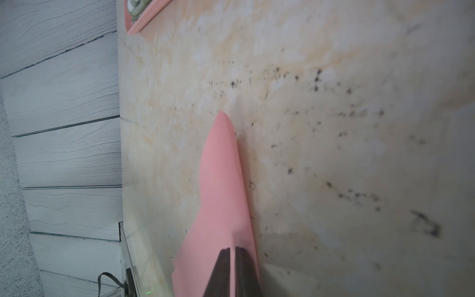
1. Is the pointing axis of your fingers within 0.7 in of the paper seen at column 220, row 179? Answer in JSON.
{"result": false}
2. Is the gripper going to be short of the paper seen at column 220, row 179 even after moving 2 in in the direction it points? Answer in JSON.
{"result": false}
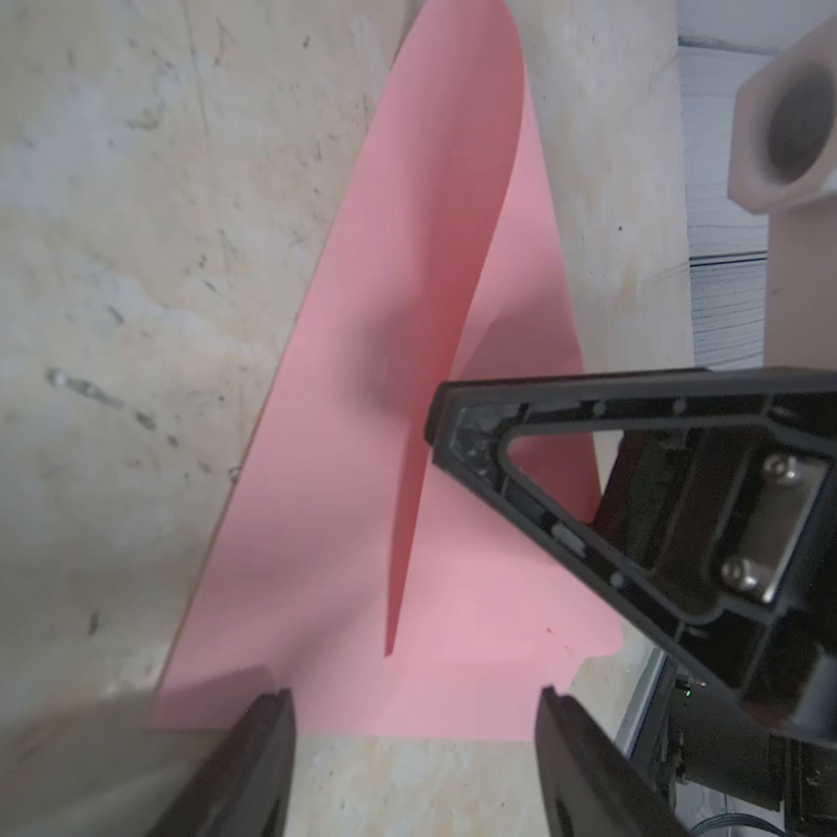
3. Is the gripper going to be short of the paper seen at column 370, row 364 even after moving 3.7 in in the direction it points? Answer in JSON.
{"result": false}
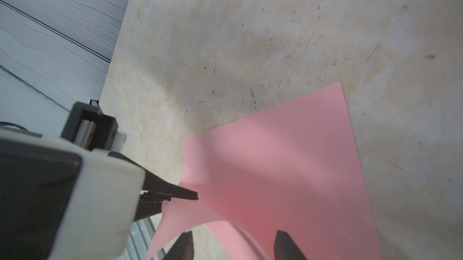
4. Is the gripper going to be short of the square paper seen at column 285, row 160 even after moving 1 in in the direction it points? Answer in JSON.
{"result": true}
